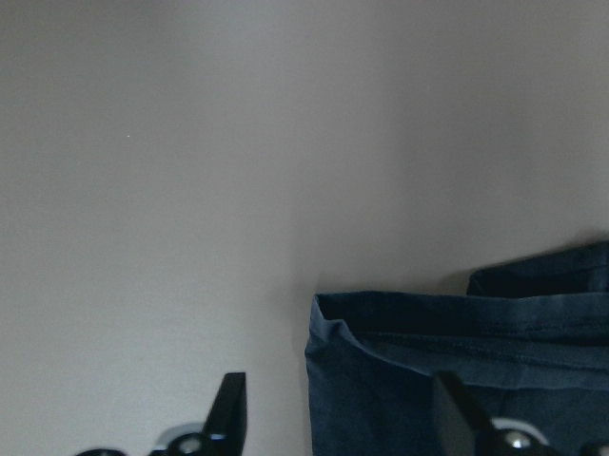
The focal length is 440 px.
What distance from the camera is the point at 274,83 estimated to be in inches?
11.85

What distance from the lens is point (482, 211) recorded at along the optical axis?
0.912 feet

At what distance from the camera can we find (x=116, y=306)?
0.27 m

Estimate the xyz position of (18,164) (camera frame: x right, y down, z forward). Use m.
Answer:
(-0.188, -0.043, 0.289)

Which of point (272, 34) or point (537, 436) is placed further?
point (272, 34)

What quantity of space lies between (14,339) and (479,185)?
29.7cm

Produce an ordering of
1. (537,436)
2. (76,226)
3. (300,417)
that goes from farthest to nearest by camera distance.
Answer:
(76,226) > (300,417) > (537,436)

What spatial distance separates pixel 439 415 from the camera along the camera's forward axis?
143mm

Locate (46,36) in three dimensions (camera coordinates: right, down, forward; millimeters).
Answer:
(-183, -137, 310)

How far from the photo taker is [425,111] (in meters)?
0.29

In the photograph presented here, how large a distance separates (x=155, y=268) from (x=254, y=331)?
0.07m

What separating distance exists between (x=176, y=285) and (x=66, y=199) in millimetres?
93

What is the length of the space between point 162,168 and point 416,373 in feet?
0.65

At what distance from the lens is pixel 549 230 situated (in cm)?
27.4

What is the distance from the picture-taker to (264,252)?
27.3 cm

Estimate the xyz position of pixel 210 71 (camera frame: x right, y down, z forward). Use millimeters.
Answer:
(-65, -109, 303)

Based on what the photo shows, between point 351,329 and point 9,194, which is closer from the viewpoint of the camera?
point 351,329

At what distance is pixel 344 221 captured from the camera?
0.28 meters

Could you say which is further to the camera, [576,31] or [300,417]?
[576,31]

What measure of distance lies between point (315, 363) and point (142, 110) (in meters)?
0.20

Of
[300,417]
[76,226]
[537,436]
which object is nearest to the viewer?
[537,436]

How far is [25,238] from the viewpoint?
0.910 ft

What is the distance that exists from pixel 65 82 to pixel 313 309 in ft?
0.75
